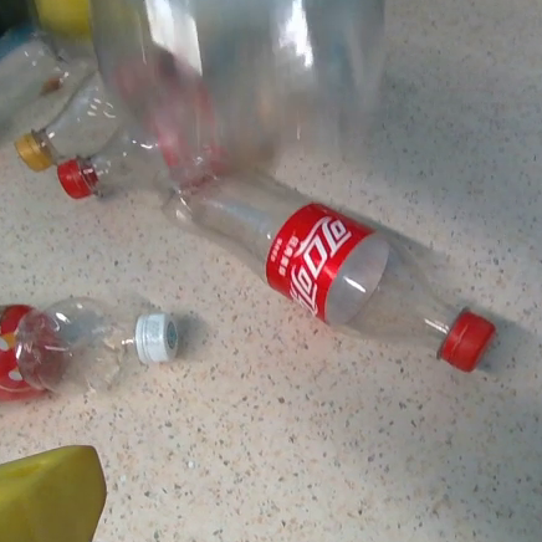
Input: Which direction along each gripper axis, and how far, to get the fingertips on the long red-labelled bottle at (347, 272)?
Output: 0.008 meters to the right / 0.034 meters down / 0.168 meters forward
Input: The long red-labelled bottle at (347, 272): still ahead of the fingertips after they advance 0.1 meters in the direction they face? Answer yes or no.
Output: yes
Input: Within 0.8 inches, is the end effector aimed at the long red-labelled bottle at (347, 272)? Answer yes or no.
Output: no
